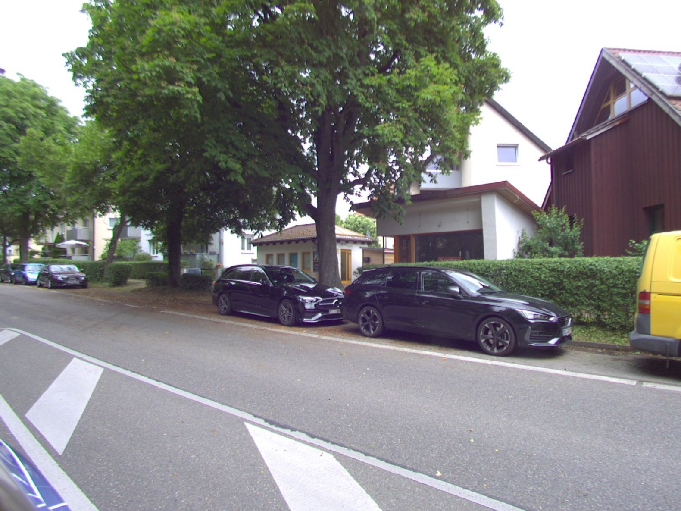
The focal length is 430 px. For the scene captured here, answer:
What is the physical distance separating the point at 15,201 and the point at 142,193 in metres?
29.4

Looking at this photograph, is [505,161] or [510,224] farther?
[505,161]

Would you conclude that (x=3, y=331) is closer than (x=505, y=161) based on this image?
Yes

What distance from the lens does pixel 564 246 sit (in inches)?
561

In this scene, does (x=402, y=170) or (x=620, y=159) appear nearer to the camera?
(x=402, y=170)

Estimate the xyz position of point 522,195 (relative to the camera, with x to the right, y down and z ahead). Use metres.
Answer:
(6.66, -2.13, 15.40)

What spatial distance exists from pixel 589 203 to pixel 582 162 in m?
1.57

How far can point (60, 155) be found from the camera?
19421 millimetres

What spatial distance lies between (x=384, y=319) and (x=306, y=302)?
94.2 inches

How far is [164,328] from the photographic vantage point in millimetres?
9960

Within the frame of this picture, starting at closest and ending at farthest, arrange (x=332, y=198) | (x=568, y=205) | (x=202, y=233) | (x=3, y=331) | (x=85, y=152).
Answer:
(x=3, y=331), (x=332, y=198), (x=568, y=205), (x=85, y=152), (x=202, y=233)

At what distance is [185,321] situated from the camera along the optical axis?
11.2 m

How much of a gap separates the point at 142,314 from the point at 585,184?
15.2m

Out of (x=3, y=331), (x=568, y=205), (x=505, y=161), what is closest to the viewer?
(x=3, y=331)

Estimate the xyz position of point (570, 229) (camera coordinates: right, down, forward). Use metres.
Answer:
(7.69, -0.84, 14.00)

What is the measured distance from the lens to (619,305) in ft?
26.0

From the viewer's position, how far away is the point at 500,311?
6.94 metres

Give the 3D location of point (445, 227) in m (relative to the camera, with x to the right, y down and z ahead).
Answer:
(4.14, -1.07, 16.61)

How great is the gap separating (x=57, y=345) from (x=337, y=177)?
27.2 ft

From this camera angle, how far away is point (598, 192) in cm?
1440

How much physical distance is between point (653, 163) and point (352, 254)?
54.4 ft

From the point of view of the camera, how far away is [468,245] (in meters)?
21.2

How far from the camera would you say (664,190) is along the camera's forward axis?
1294 cm
